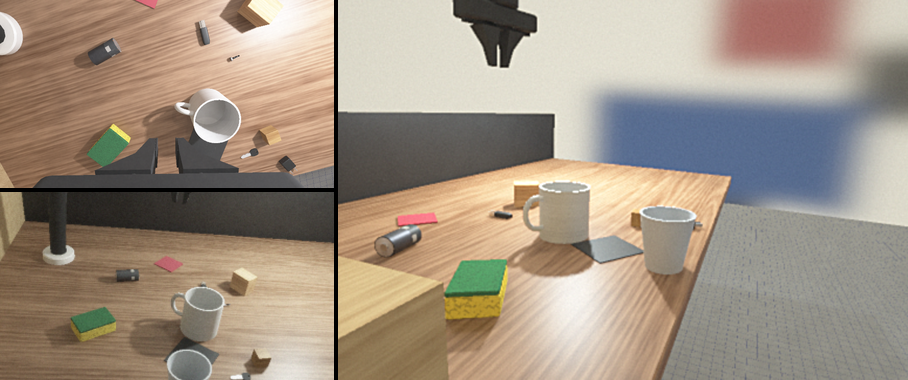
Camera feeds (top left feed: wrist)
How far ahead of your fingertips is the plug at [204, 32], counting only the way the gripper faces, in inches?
approximately 10.9 in
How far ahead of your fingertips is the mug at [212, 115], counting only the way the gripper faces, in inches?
approximately 11.0 in
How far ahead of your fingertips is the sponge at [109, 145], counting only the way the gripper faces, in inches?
approximately 9.9 in
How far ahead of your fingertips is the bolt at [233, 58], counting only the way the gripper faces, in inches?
approximately 11.0 in
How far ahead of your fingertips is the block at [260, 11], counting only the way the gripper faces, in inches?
approximately 9.3 in
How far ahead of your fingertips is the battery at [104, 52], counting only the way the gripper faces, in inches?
approximately 10.1 in
